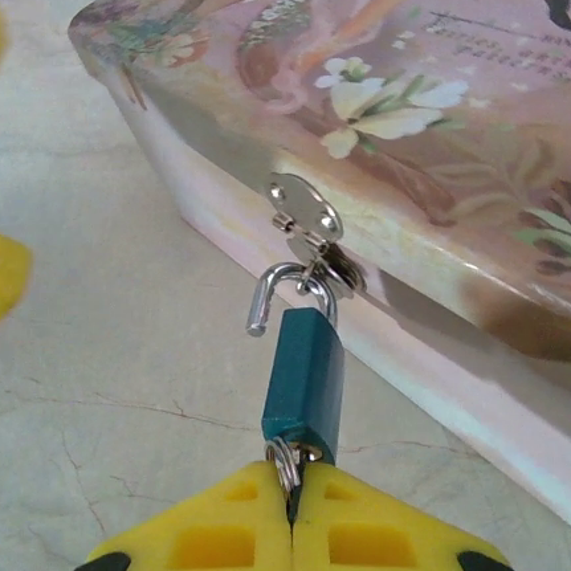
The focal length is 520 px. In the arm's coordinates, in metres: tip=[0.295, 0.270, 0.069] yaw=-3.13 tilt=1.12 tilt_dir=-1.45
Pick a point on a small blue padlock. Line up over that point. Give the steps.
Small blue padlock: at (304, 371)
Where the gripper would land: (292, 496)
Gap right in the image ~ 0.005 m
Gap up in the image ~ 0.018 m
Image right, in the arm's axes = (cos(yaw), sin(yaw)) = (cos(-3.13), sin(-3.13)) = (-1.000, -0.012)
Image up, in the arm's axes = (-sin(yaw), cos(yaw)) = (0.012, -1.000)
Move = gap right * image right + gap up * image up = 0.005 * (-1.000, -0.012) + 0.018 * (0.012, -1.000) = (-0.005, -0.018) m
Target = tip + move = (0.295, 0.270) + (-0.005, -0.018) = (0.290, 0.252) m
Length of the move = sqrt((-0.005)**2 + (-0.018)**2) = 0.019 m
Lined up to begin with (within 0.02 m)? 0.019 < 0.02, so yes
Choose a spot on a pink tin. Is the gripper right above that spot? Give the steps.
Pink tin: at (489, 153)
Where the gripper would land: (292, 496)
Gap right in the image ~ 0.044 m
Gap up in the image ~ 0.050 m
Image right, in the arm's axes = (cos(yaw), sin(yaw)) = (cos(-3.13), sin(-3.13)) = (-1.000, -0.012)
Image up, in the arm's axes = (-sin(yaw), cos(yaw)) = (0.012, -1.000)
Move = gap right * image right + gap up * image up = 0.044 * (-1.000, -0.012) + 0.050 * (0.012, -1.000) = (-0.043, -0.051) m
Target = tip + move = (0.295, 0.270) + (-0.043, -0.051) = (0.252, 0.219) m
Length of the move = sqrt((-0.043)**2 + (-0.051)**2) = 0.067 m
Lined up (within 0.02 m)? 0.067 >= 0.02, so no
